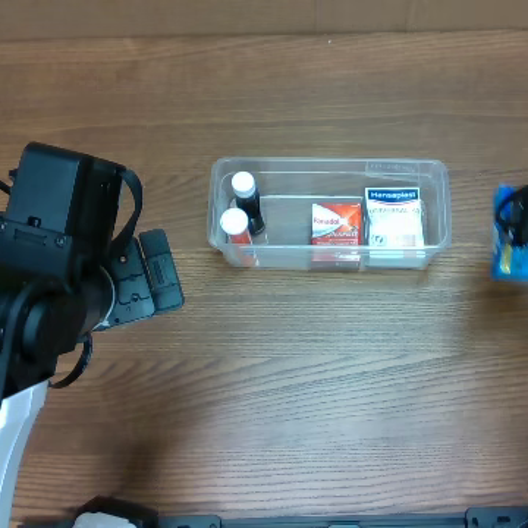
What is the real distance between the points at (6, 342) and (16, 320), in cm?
1.2
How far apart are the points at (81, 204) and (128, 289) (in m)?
0.123
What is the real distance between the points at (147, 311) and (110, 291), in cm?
4.0
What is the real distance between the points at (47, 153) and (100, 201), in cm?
4.4
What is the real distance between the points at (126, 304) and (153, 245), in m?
0.055
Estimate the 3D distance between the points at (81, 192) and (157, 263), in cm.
14.2
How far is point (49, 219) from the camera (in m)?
0.392
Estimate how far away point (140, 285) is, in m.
0.521
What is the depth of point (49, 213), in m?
0.392
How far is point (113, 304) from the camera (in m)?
0.505
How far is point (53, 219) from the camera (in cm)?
39.2
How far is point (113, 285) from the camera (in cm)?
50.5
